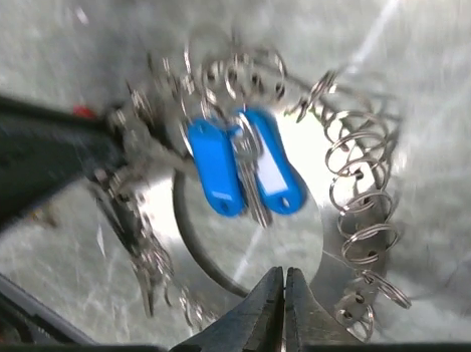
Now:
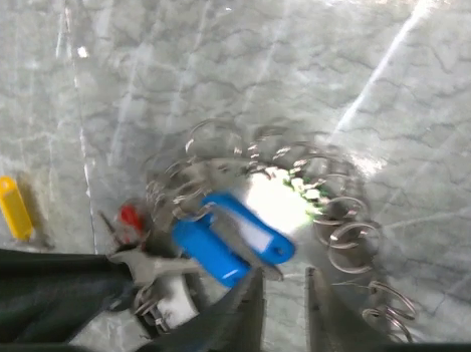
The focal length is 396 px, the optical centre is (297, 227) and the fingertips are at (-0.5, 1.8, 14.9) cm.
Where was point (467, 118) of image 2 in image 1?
out of view
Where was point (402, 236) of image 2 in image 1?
[412, 199]
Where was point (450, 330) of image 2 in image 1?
[465, 302]
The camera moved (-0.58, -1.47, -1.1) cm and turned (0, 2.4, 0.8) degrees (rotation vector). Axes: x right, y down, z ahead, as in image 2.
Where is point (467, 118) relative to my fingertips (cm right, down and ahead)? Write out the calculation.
Match in image 1: out of view, so can't triangulate
Depth by eye ≈ 13.0 cm
Right of the camera = (x − centre x) × depth ÷ focal length = (467 − 297) × 13.0 ÷ 396 = 5.6 cm
Down from the camera = (y − centre y) × depth ÷ focal length = (118 − 227) × 13.0 ÷ 396 = -3.6 cm
Offset = (right, down, depth) − fingertips = (5.6, -3.6, 13.0) − (-0.5, 1.8, 14.9) = (6.1, -5.4, -1.9) cm
Is that point where the fingertips would close? no
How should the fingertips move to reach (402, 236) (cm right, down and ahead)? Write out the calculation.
Match in image 1: (412, 199)
Lens distortion: small
Without the rotation = (412, 199) rotated by (0, -2.4, -0.8) degrees = (394, 198)
Parallax in y = 198 − 236 = -38 px
Pixels from centre = 198 − 227 = -29 px
Depth = (focal length × move down − pixels from centre × move ahead) ÷ parallax = (396 × (-1.47) − (-29) × (-1.1)) ÷ (-38) = (-582.12 − 31.9) ÷ (-38) = -614.02 ÷ (-38) = 16.2 cm
Right of the camera = (x − centre x) × depth ÷ focal length = (402 − 297) × 16.2 ÷ 396 = 4.3 cm
Down from the camera = (y − centre y) × depth ÷ focal length = (236 − 227) × 16.2 ÷ 396 = 0.4 cm
Offset = (right, down, depth) − fingertips = (4.3, 0.4, 16.2) − (-0.5, 1.8, 14.9) = (4.8, -1.4, 1.3) cm
Is that point where the fingertips would close? no
